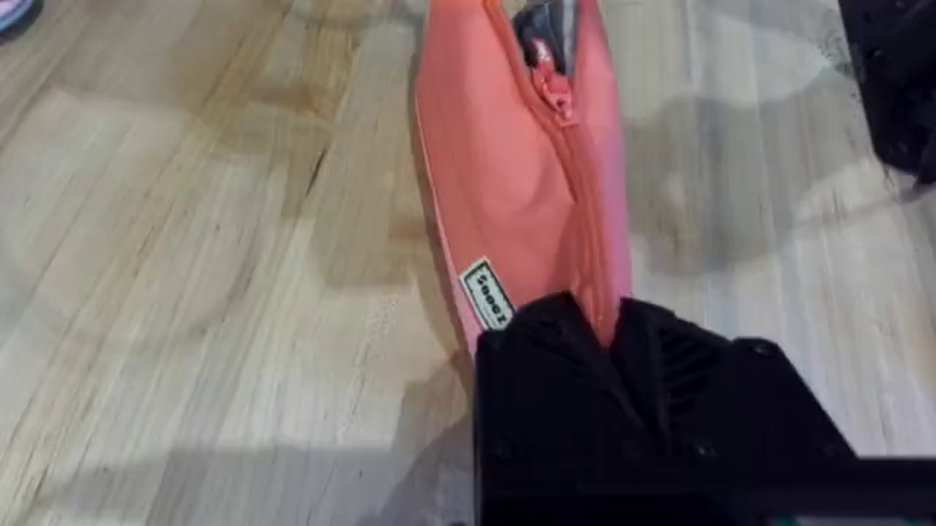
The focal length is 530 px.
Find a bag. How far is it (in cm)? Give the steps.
Position in the image: (518, 122)
Opposite edges: (429, 178), (623, 166)
Apparent span = sqrt((623 - 429)**2 + (178 - 166)**2) = 194 px
True span ~ 8.9 cm
Distance = focal length * true span / apparent span = 530 * 8.9 / 194 = 24.3 cm
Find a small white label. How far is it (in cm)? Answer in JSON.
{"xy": [492, 306], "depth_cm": 22.8}
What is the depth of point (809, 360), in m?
0.308
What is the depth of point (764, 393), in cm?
11.6
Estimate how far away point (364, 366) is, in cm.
24.5
